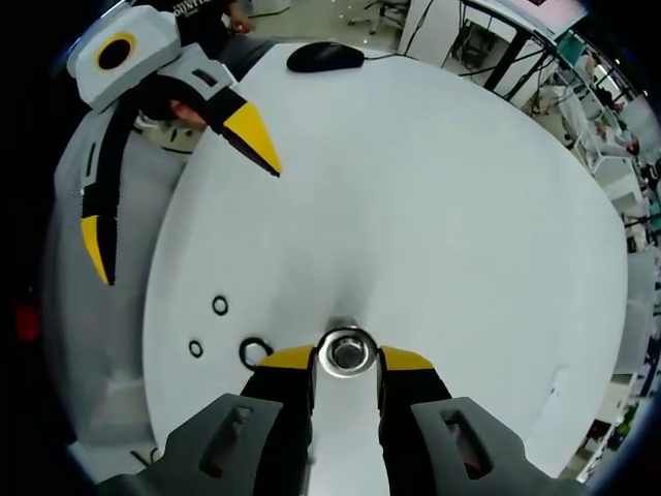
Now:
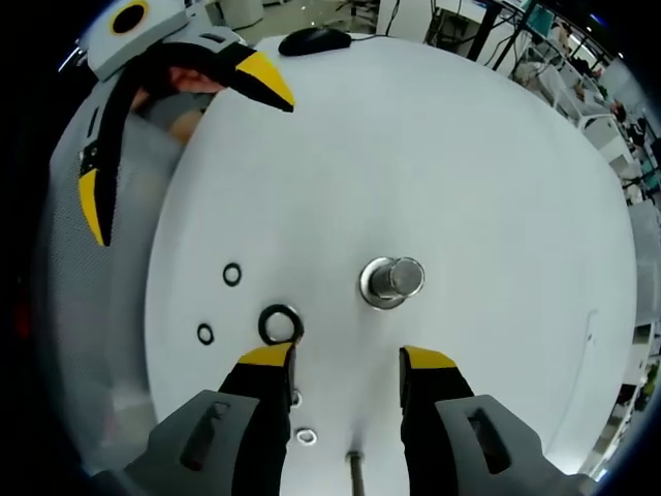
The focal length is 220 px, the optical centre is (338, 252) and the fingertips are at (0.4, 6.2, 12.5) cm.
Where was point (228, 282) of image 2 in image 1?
[217, 312]
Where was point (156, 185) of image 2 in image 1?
[156, 201]
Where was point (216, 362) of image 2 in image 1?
[204, 374]
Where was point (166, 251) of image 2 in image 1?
[165, 269]
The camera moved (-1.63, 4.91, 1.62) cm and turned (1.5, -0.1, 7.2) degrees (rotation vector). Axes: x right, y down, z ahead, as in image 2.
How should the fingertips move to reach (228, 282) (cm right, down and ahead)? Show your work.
Same point in image 1: (217, 312)
Lens distortion: too large to triangulate
Depth ≈ 16.1 cm
Right of the camera ≈ -8.9 cm
Down from the camera ≈ 2.4 cm
Offset = (right, down, depth) - fingertips = (-8.9, 2.4, 16.1) - (0.4, 6.2, 12.5) = (-9.3, -3.8, 3.6) cm
Would closing now pinch that exact spot? no
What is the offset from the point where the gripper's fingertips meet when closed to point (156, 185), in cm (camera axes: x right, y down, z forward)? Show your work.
Same point in image 1: (156, 201)
Lens distortion: too large to triangulate
Depth ≈ 17.4 cm
Right of the camera ≈ -20.4 cm
Down from the camera ≈ -7.5 cm
Offset = (right, down, depth) - fingertips = (-20.4, -7.5, 17.4) - (0.4, 6.2, 12.5) = (-20.8, -13.7, 4.9) cm
Would closing now pinch that exact spot? no
